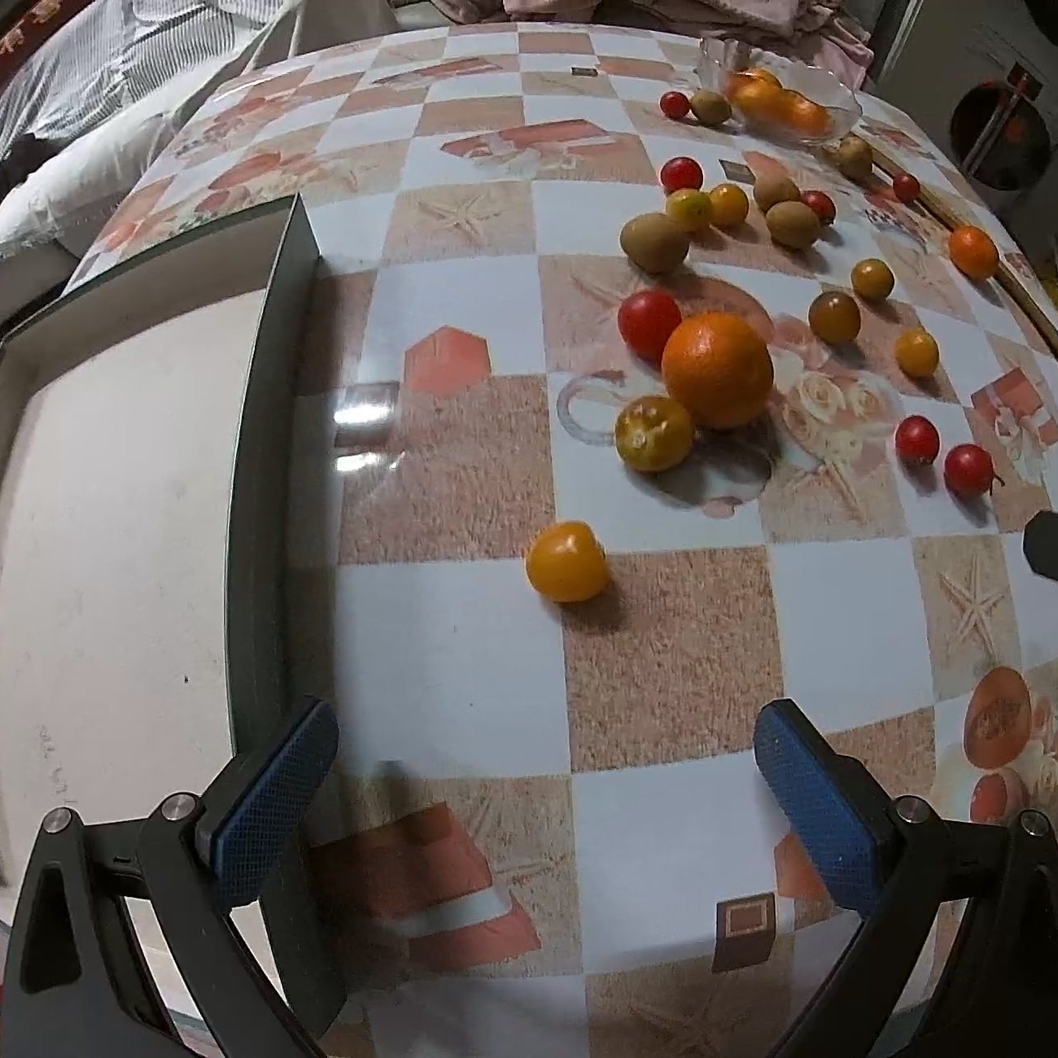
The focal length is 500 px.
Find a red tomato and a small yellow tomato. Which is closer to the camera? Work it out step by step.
Red tomato: pixel (649, 313), depth ≈ 15.2 cm
Small yellow tomato: pixel (567, 567), depth ≈ 12.9 cm
Depths: 12.9 < 15.2
Closer: small yellow tomato
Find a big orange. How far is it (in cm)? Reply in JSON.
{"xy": [716, 365], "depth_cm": 13.2}
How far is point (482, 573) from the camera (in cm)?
14.4
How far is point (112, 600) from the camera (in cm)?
12.9
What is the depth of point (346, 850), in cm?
11.9
